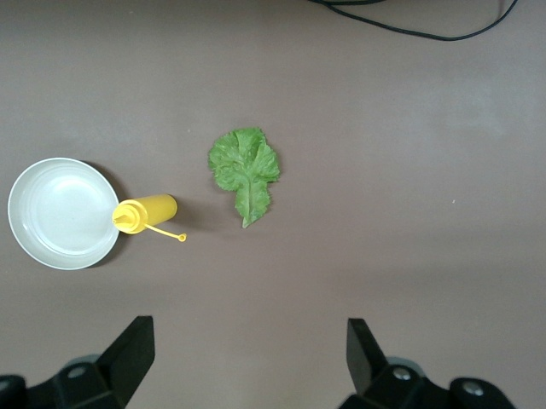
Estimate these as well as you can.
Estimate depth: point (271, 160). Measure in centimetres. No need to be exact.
56 cm.
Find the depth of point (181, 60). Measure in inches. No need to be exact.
22 in.
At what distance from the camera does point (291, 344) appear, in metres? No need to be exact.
0.62 m.
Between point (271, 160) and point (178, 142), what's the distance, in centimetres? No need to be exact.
17 cm.
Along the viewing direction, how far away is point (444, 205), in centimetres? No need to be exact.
58 cm.
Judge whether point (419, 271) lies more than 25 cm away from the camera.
Yes.
